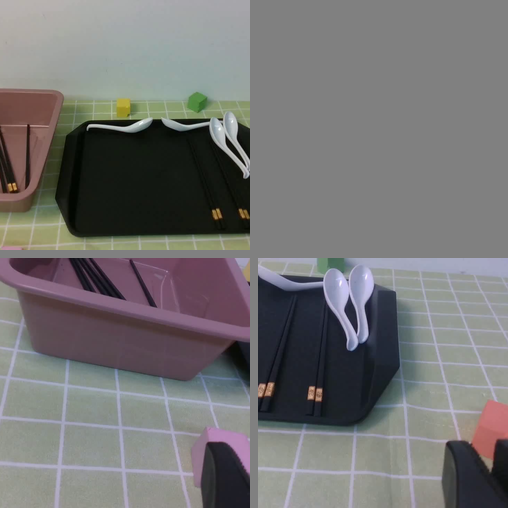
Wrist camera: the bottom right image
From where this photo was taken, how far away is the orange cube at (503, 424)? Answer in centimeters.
27.0 cm

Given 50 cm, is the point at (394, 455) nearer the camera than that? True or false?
true

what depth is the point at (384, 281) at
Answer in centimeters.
53.5 cm

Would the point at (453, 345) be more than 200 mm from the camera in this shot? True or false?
true

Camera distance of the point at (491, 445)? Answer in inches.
10.8 in

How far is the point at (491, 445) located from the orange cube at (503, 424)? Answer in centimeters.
2.0 cm

